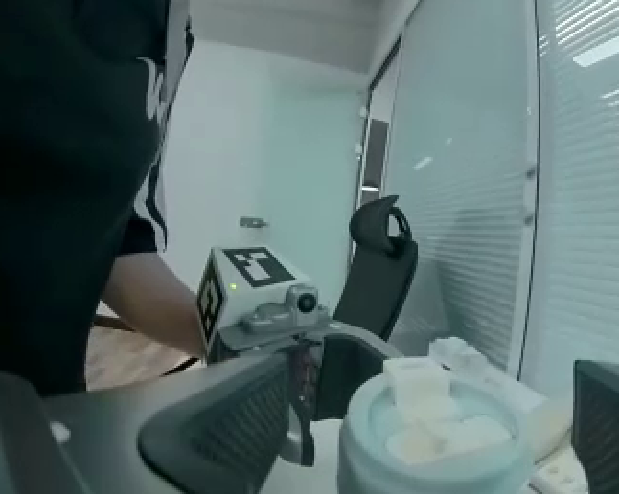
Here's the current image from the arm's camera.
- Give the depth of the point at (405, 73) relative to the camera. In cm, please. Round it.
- 130 centimetres, roughly.
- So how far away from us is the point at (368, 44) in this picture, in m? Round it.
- 2.30 metres.
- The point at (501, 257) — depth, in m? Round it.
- The point at (501, 257) sits about 0.54 metres away.
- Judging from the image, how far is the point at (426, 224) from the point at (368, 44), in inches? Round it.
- Somewhere around 87 inches.
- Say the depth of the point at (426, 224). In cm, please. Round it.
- Close to 95 centimetres.
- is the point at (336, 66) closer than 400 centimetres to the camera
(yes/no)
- yes
